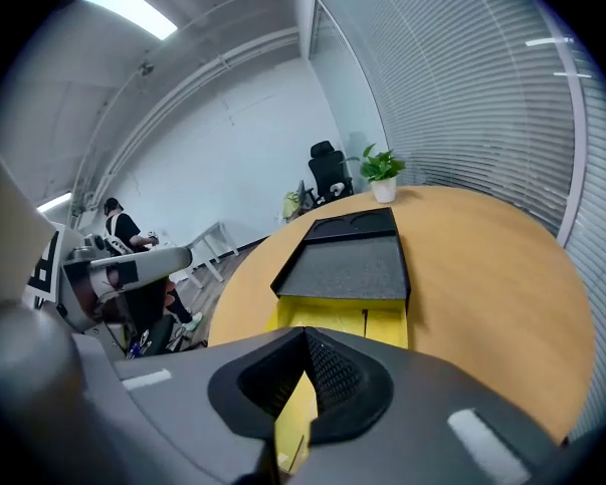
Operator: Find the distance between point <299, 230> and the camera.
Robot: About 0.62 meters.
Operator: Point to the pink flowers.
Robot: No pink flowers in view, so I can't say.
Operator: What is the depth value of point <244, 135>?
Robot: About 1.98 meters.
